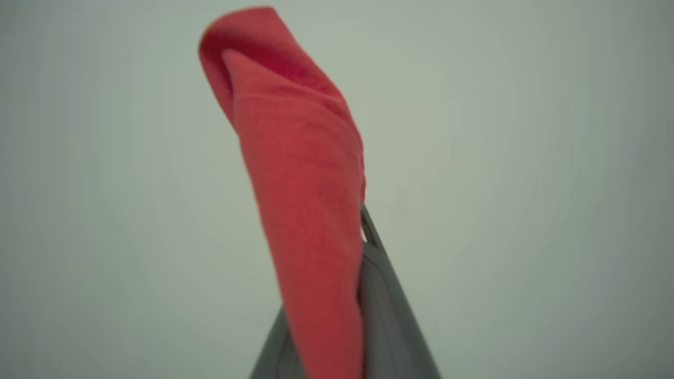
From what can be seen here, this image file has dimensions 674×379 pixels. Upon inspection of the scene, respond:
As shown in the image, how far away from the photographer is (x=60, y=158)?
0.486 meters

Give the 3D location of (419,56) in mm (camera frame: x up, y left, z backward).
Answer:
(230, -145, -452)

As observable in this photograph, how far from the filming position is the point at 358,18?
45.7 cm

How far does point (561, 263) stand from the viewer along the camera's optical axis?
41.2cm

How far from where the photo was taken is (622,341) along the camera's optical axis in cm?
39.4

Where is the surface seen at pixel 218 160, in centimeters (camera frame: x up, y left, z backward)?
(5.0, 21.5, -47.4)

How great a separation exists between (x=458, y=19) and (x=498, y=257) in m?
0.410

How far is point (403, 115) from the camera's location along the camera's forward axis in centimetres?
45.5

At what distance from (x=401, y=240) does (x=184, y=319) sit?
1.490ft

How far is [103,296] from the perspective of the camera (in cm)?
51.1

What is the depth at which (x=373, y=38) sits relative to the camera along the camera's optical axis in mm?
457

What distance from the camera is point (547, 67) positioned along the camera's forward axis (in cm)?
43.3

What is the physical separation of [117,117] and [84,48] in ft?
0.483

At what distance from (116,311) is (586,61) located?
0.998 m

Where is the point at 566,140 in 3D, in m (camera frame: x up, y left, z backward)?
(0.078, -0.384, -0.424)

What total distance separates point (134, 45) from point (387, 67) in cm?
46.5

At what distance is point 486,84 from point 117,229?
734mm

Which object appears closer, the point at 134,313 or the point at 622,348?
the point at 622,348

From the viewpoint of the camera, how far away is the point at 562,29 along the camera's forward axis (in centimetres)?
42.6

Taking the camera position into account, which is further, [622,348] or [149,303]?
[149,303]
